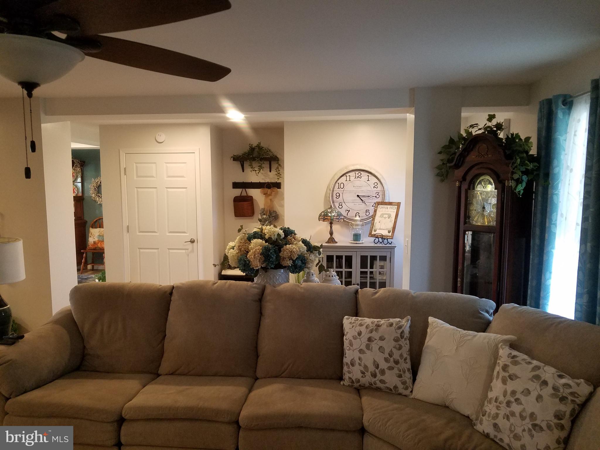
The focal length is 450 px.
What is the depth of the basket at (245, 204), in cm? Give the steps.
Edges: (243, 188), (243, 217)
Real size ≈ 38.5 cm
Apparent size = 217 − 188 = 29 px
Distance from the camera = focal length × real size / apparent size = 450 × 38.5 / 29 = 597.4 cm
